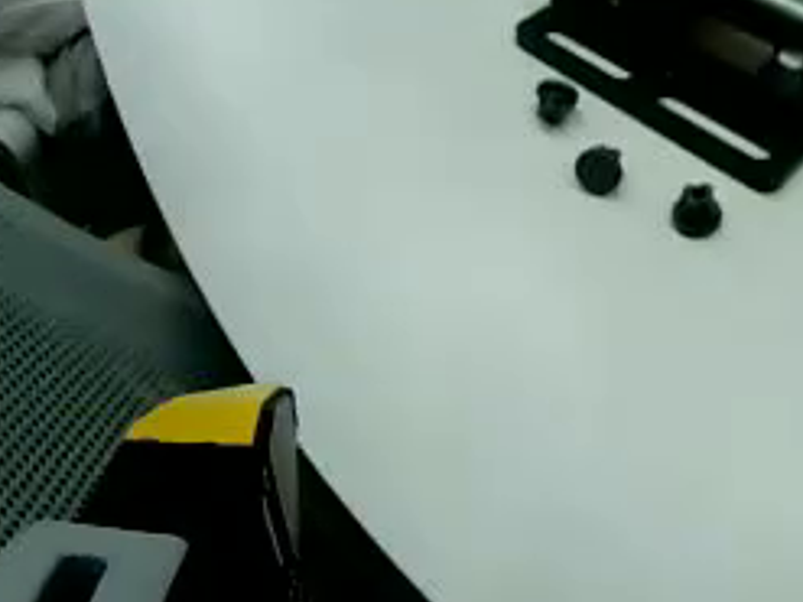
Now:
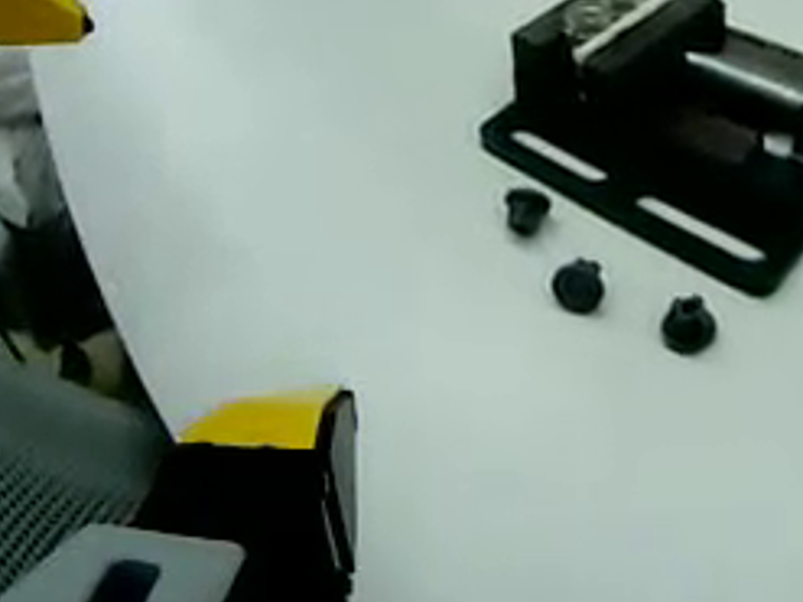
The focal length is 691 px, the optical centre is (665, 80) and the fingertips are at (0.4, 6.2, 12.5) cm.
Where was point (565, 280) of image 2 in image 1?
[587, 164]
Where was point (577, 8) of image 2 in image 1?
out of view
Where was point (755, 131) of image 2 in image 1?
[772, 46]
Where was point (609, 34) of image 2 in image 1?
out of view
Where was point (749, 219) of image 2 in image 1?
[759, 123]
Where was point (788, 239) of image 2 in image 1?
[794, 144]
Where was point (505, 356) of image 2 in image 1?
[525, 231]
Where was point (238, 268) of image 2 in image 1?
[276, 148]
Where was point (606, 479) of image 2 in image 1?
[611, 347]
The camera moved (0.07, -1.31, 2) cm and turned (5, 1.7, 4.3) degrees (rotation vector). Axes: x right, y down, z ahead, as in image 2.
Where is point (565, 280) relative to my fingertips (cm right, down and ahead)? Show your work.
Same point in image 1: (587, 164)
Lens distortion: too large to triangulate
Depth ≈ 22.7 cm
Right of the camera ≈ -3.4 cm
Down from the camera ≈ 6.8 cm
Offset = (right, down, depth) - fingertips = (-3.4, 6.8, 22.7) - (0.4, 6.2, 12.5) = (-3.8, 0.6, 10.2) cm
Is that point where the fingertips would close? no
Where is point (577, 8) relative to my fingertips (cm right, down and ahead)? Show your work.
Same point in image 1: out of view, so can't triangulate
Depth ≈ 30.3 cm
Right of the camera = (x - centre x) × depth / focal length = (577 - 665) × 30.3 / 691 = -3.9 cm
Down from the camera = (y - centre y) × depth / focal length = (8 - 80) × 30.3 / 691 = -3.2 cm
Offset = (right, down, depth) - fingertips = (-3.9, -3.2, 30.3) - (0.4, 6.2, 12.5) = (-4.3, -9.4, 17.8) cm
Is that point where the fingertips would close? no
